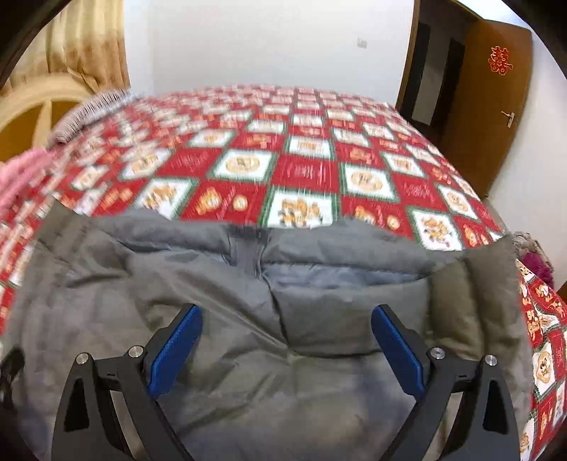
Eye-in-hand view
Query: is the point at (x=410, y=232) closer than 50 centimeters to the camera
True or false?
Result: true
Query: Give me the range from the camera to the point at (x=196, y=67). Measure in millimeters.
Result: 1379 millimeters
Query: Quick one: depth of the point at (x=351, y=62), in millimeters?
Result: 1306 millimeters
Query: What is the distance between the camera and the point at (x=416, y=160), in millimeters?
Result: 385 millimeters
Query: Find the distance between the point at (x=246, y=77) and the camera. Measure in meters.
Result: 1.480 meters
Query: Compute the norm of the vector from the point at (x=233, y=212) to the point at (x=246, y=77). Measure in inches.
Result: 74.9 inches
